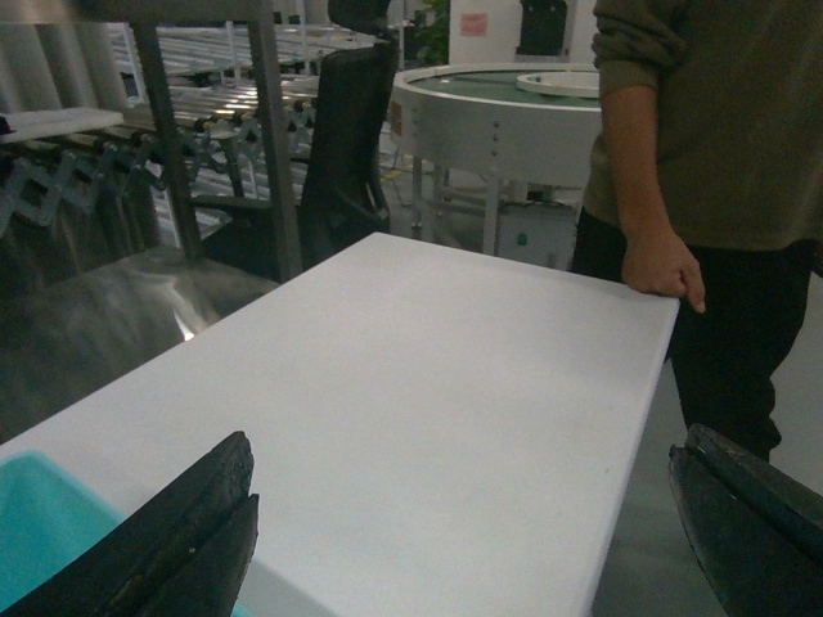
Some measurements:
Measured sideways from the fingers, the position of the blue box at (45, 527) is 24 centimetres to the left.
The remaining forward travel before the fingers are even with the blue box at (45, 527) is 14 centimetres.
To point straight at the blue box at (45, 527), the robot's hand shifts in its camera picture down.
